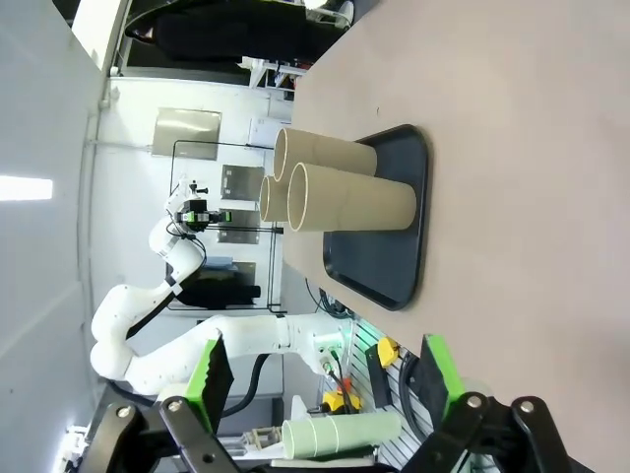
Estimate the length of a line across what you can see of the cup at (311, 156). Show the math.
Actual size ≈ 16.8 cm
Edge pixels: (274, 156), (376, 156)
Apparent size = 376 − 274 = 102 px
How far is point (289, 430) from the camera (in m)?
0.641
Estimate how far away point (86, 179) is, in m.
3.393
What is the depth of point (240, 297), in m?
4.262
